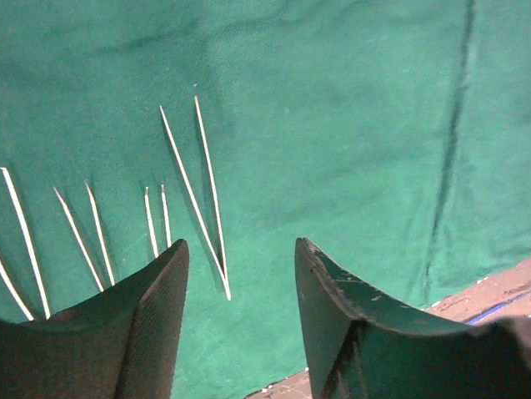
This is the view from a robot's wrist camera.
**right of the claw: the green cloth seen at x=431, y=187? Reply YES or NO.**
YES

